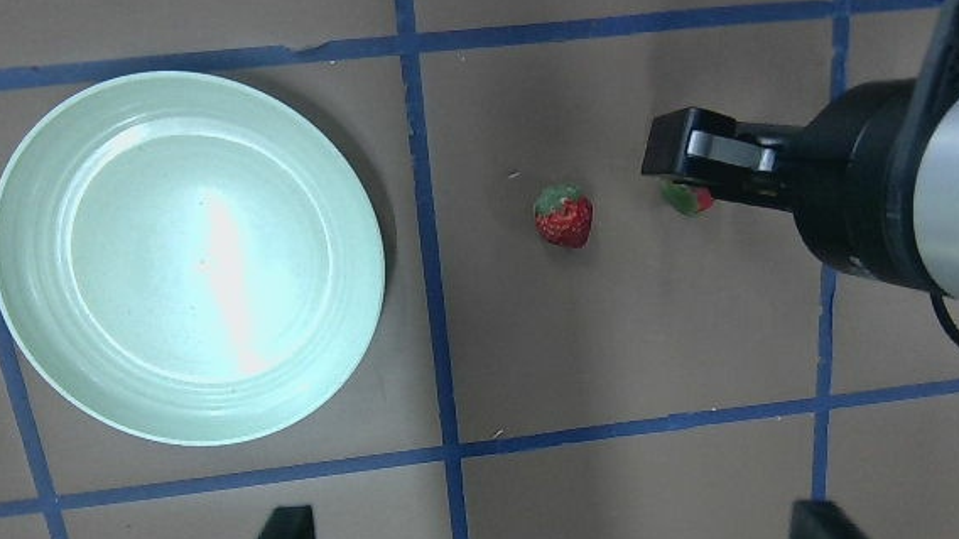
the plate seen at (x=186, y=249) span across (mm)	198
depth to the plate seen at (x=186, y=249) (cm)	42.5
